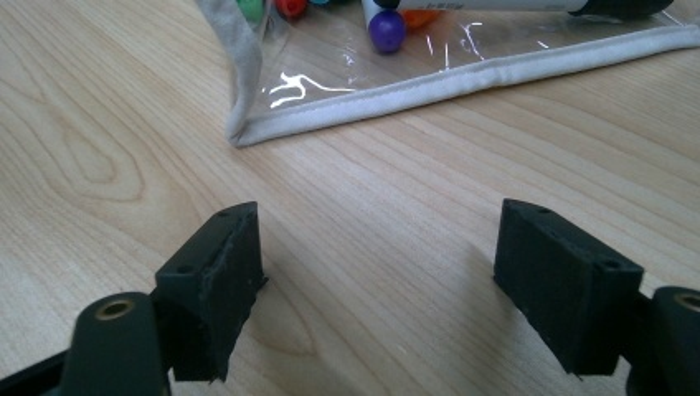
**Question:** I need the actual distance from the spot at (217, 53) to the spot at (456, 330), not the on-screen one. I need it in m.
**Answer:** 0.14 meters.

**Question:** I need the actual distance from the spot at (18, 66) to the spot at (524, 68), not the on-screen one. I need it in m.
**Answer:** 0.21 meters.

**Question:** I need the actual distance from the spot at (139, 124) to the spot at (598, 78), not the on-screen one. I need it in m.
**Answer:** 0.18 meters.

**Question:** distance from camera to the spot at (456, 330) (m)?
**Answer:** 0.10 meters.

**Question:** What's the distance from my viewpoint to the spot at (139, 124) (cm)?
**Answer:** 13 centimeters.

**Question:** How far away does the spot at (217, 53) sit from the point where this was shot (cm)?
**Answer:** 15 centimeters.

